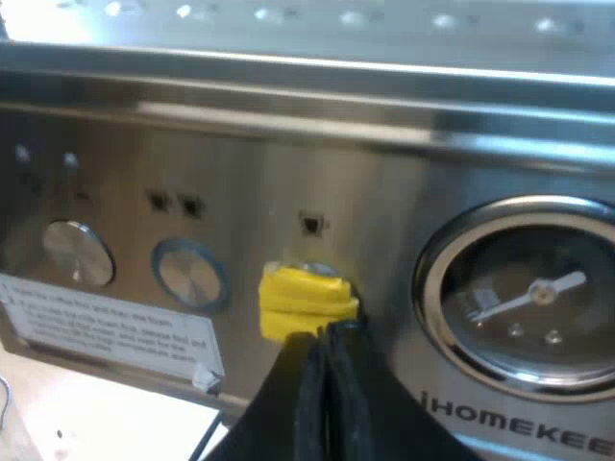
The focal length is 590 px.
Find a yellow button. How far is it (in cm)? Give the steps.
Pixel: (304, 300)
Edge pixels: (258, 303), (359, 303)
Size in pixels = 359 - 258 = 101 px
Physical size: about 2.2 cm
Depth = focal length * physical size / size in pixels = 590 * 2.2 / 101 = 12.9 cm
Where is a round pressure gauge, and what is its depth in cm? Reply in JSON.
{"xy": [528, 292], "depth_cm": 11.5}
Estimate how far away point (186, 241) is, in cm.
13.1
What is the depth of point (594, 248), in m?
0.10
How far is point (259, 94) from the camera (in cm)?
10.8
